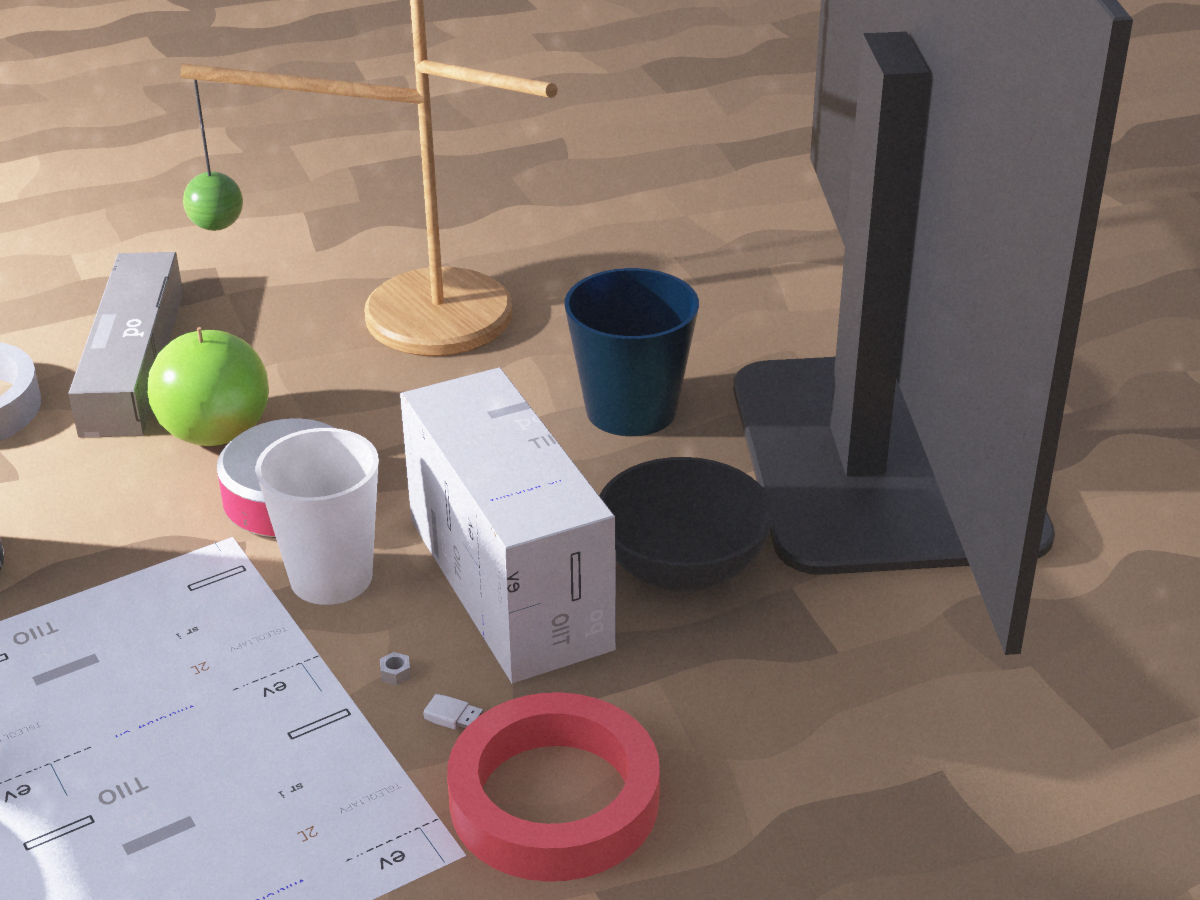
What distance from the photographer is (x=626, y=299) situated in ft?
3.912

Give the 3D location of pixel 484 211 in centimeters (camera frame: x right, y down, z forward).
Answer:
(-9.1, -18.9, 142.4)

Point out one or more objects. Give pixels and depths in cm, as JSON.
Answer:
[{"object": "cup", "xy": [631, 367], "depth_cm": 113.3}]

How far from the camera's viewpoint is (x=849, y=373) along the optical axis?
3.595 ft

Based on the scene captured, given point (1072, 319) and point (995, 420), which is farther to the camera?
point (995, 420)

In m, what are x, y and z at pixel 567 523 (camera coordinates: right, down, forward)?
(-0.017, 0.039, 0.948)

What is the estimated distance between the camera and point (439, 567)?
107.0 cm

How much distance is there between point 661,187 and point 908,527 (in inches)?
18.64

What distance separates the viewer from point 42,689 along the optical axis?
988mm

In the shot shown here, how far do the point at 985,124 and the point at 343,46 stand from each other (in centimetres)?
94.3

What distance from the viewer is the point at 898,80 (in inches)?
38.04

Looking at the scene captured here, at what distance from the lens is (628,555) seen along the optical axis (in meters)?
1.017

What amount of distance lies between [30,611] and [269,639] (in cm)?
14.4

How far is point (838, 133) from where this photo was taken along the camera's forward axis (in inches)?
47.90

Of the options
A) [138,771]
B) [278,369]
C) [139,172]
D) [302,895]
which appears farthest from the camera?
[139,172]

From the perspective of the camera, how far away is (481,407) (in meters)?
1.035

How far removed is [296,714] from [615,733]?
178 millimetres

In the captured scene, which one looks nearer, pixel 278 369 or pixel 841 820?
pixel 841 820
